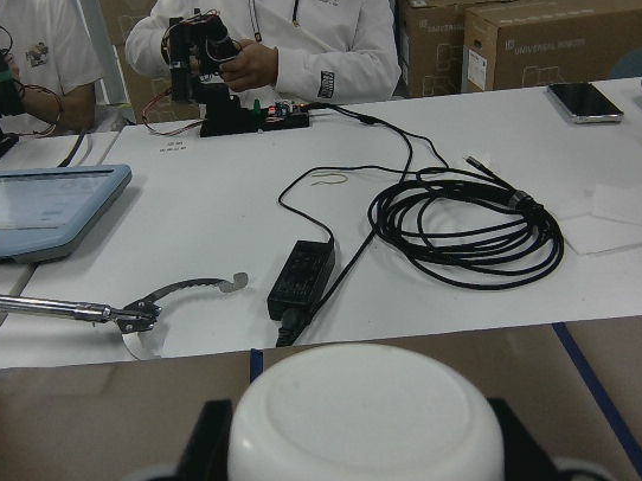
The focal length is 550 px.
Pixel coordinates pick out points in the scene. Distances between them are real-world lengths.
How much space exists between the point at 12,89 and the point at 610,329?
3.219 feet

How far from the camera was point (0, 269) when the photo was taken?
2.216ft

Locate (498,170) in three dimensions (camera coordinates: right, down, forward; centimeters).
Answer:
(25.6, -10.2, 79.0)

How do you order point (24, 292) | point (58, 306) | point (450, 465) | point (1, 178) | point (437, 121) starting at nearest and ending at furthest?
1. point (450, 465)
2. point (58, 306)
3. point (24, 292)
4. point (1, 178)
5. point (437, 121)

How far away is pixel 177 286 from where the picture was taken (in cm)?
61.2

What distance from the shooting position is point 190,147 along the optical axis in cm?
93.5

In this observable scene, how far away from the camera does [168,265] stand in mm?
663

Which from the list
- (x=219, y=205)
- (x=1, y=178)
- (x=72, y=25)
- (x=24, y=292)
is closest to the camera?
(x=24, y=292)

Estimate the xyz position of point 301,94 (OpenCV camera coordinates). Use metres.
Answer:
(-0.043, -0.320, 1.186)

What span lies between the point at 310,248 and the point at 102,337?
23.9 cm

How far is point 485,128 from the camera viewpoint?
90.3cm

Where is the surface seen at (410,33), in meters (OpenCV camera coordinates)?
(0.443, -1.025, 2.684)

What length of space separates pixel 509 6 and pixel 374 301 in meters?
2.357

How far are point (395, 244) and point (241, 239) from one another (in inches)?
7.66

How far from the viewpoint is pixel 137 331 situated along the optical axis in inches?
21.90

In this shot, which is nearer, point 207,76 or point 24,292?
point 24,292

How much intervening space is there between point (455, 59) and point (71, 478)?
2709 mm

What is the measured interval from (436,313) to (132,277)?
0.354m

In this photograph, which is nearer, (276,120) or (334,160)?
(334,160)

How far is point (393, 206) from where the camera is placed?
71.3 cm

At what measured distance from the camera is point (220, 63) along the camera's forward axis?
102.0 centimetres

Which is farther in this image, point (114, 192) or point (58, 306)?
point (114, 192)

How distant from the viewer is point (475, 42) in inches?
97.51
